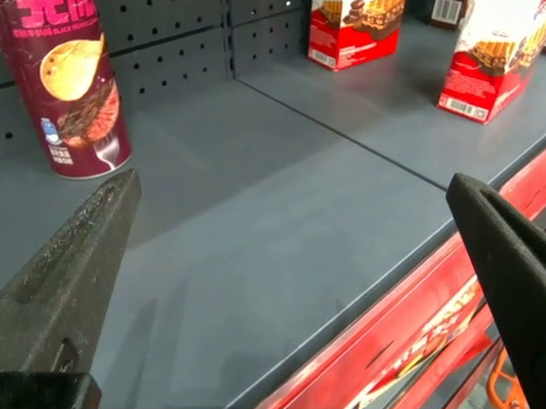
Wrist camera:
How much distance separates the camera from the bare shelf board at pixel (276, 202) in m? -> It's roughly 0.284 metres from the lens.
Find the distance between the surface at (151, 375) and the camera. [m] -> The surface at (151, 375) sits about 0.190 metres away.
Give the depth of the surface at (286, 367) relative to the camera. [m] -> Roughly 0.197 metres from the viewpoint.
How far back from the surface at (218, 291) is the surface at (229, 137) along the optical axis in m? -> Roughly 0.115 metres.
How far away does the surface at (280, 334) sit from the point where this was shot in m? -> 0.209 metres from the camera.
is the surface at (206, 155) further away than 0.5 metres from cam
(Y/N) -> N.
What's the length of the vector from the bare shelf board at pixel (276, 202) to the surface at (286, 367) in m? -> About 0.120 metres, straight-line.
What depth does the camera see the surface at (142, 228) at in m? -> 0.261 metres, roughly.
